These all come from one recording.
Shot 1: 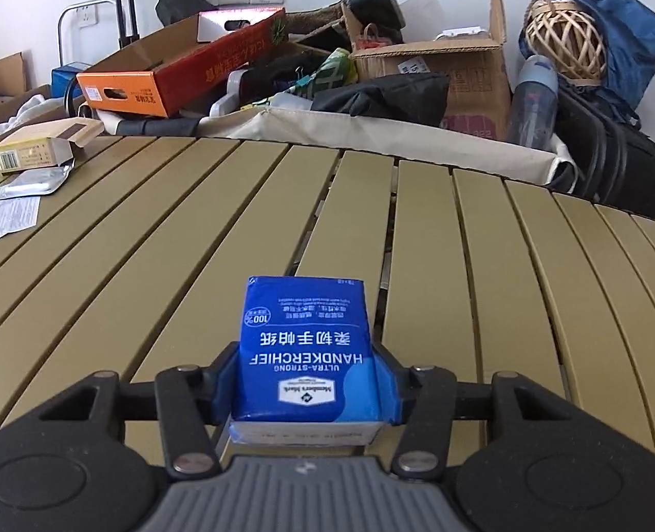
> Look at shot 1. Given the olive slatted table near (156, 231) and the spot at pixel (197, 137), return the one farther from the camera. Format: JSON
{"estimate": "spot at pixel (197, 137)"}
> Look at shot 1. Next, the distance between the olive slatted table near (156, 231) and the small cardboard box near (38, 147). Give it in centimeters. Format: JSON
{"estimate_cm": 25.9}
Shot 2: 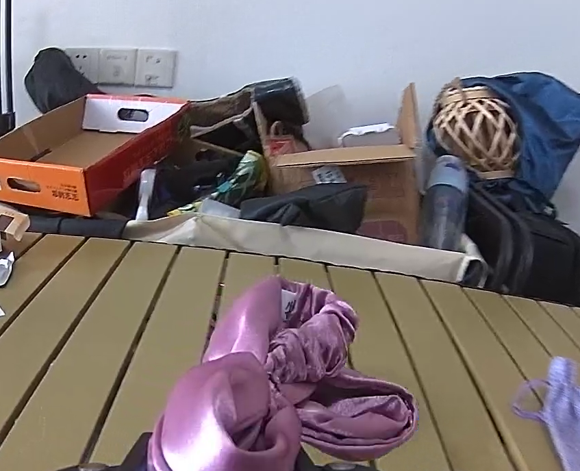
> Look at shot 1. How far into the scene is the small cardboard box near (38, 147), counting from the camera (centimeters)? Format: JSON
{"estimate_cm": 35.4}
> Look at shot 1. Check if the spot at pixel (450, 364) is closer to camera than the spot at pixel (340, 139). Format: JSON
{"estimate": true}
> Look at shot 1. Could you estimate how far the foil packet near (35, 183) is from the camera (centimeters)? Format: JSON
{"estimate_cm": 32.6}
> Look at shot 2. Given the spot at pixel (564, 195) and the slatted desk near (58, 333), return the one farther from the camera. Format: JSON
{"estimate": "spot at pixel (564, 195)"}
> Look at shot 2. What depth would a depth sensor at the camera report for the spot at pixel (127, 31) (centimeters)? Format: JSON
{"estimate_cm": 106.5}
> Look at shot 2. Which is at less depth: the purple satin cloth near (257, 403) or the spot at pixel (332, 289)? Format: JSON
{"estimate": "purple satin cloth near (257, 403)"}
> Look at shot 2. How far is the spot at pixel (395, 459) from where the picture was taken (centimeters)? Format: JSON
{"estimate_cm": 31.6}
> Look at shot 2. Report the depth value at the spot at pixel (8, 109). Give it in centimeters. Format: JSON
{"estimate_cm": 88.2}
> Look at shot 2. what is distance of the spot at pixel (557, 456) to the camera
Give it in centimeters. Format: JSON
{"estimate_cm": 33.8}
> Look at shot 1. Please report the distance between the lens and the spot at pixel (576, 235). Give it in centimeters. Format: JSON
{"estimate_cm": 31.0}
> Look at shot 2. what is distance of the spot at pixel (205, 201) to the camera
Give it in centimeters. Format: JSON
{"estimate_cm": 69.6}
